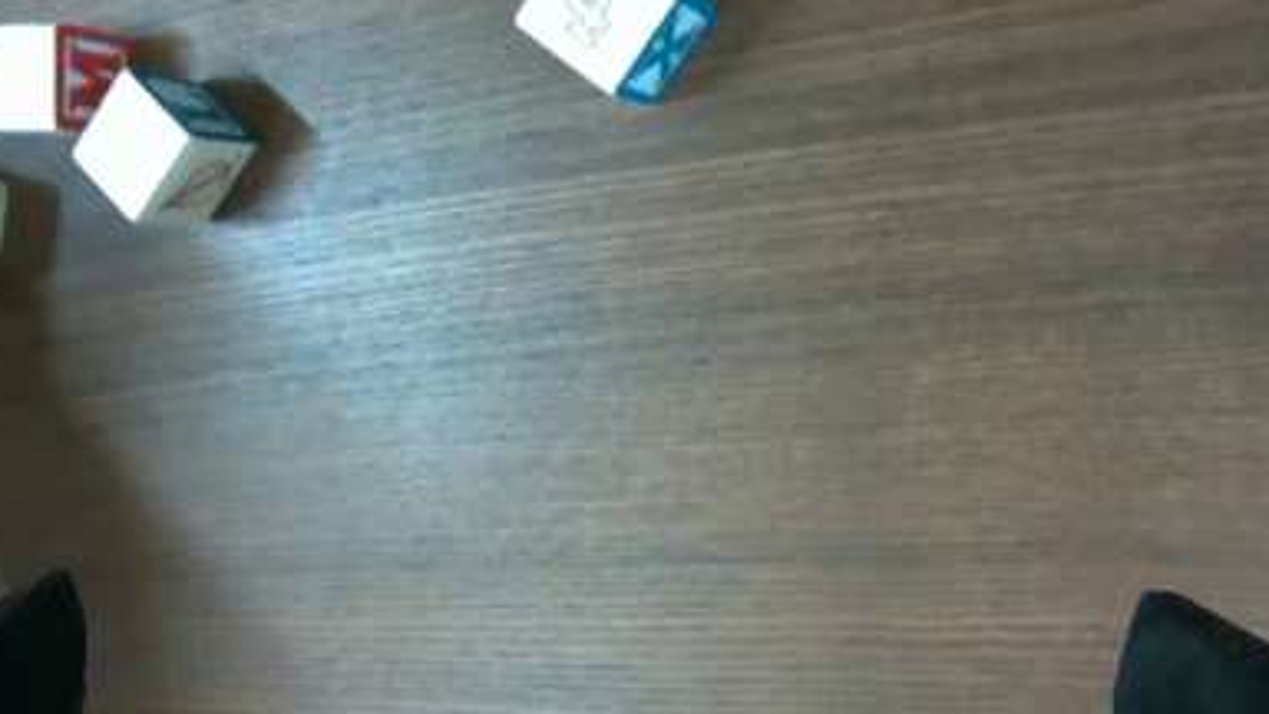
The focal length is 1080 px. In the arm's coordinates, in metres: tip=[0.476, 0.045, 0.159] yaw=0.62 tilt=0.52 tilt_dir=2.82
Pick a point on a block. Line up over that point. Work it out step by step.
Block: at (616, 14)
Going straight down, the gripper lands at: (832, 385)
Error right in the picture ≈ -0.045 m
Error up in the picture ≈ 0.085 m
Picture right, in the arm's axes = (cos(yaw), sin(yaw)) = (cos(0.62), sin(0.62)) = (0.814, 0.581)
Picture up, in the arm's axes = (-sin(yaw), cos(yaw)) = (-0.581, 0.814)
Move = error right × picture right + error up × picture up = -0.045 × (0.814, 0.581) + 0.085 × (-0.581, 0.814) = (-0.086, 0.043) m
Goal = tip + move = (0.476, 0.045) + (-0.086, 0.043) = (0.390, 0.088) m
Length of the move = √((-0.086)² + 0.043²) = 0.096 m
Already lined up (within 0.02 m)? 0.096 ≥ 0.02, so no
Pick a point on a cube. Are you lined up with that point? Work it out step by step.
Cube: at (166, 147)
Going straight down, the gripper lands at: (832, 385)
Error right in the picture ≈ -0.170 m
Error up in the picture ≈ 0.058 m
Picture right, in the arm's axes = (cos(yaw), sin(yaw)) = (cos(0.62), sin(0.62)) = (0.814, 0.581)
Picture up, in the arm's axes = (-sin(yaw), cos(yaw)) = (-0.581, 0.814)
Move = error right × picture right + error up × picture up = -0.170 × (0.814, 0.581) + 0.058 × (-0.581, 0.814) = (-0.172, -0.052) m
Goal = tip + move = (0.476, 0.045) + (-0.172, -0.052) = (0.304, -0.007) m
Length of the move = √((-0.172)² + (-0.052)²) = 0.180 m
Lined up (within 0.02 m)? 0.180 ≥ 0.02, so no
